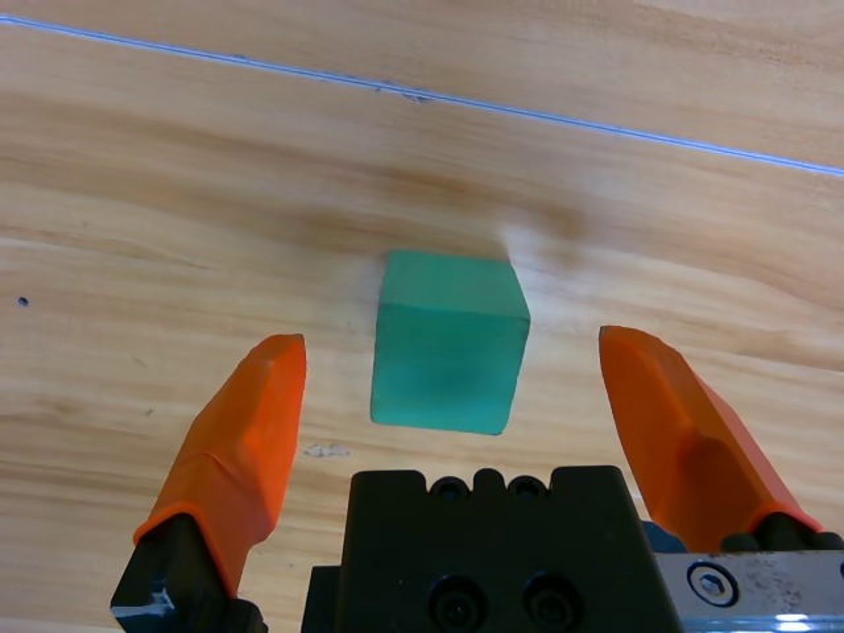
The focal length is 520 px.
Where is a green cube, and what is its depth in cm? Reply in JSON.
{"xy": [452, 329], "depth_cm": 13.8}
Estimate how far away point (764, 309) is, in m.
0.177
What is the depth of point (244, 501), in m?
0.100
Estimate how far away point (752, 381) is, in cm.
19.2
